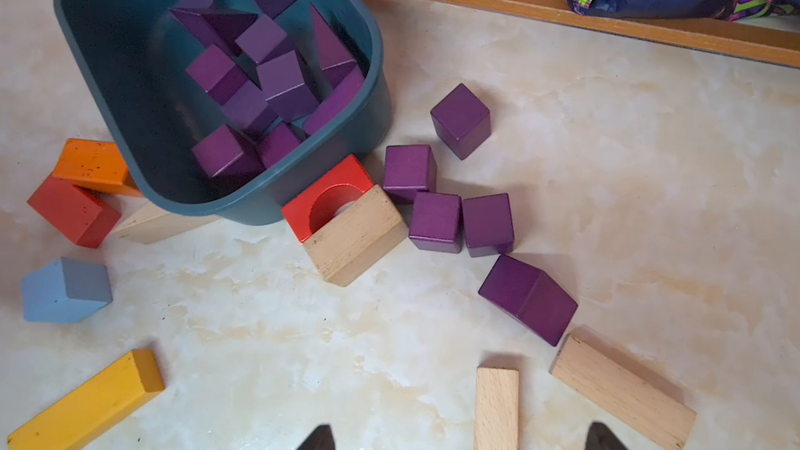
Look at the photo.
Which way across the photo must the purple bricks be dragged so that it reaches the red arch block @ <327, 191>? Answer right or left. left
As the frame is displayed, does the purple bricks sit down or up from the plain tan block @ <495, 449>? up
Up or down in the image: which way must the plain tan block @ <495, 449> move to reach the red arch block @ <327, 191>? up
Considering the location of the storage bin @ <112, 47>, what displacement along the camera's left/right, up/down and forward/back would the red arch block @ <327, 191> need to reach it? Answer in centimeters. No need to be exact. 17 centimeters to the left, 10 centimeters up and 3 centimeters forward
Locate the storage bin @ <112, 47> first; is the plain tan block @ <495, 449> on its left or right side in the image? right
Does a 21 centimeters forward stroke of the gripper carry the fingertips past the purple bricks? yes
